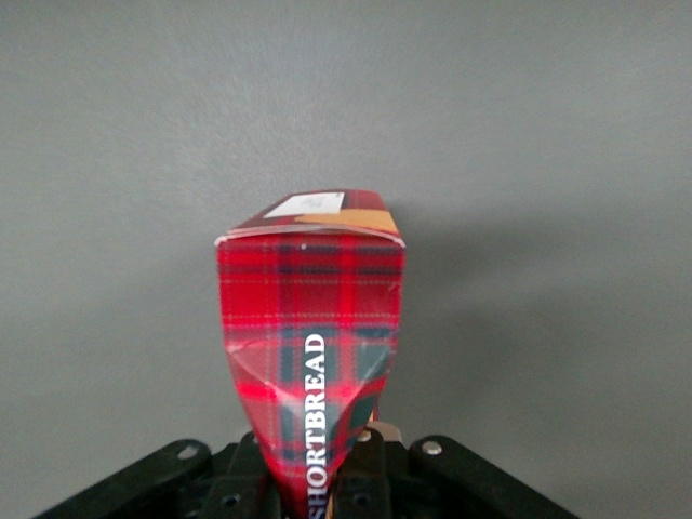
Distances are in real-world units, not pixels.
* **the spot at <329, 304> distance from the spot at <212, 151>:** 19cm.
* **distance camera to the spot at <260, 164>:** 25cm.
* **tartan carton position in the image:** <307, 315>
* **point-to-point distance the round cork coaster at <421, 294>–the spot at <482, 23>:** Not in this picture.
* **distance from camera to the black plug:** Not in frame.
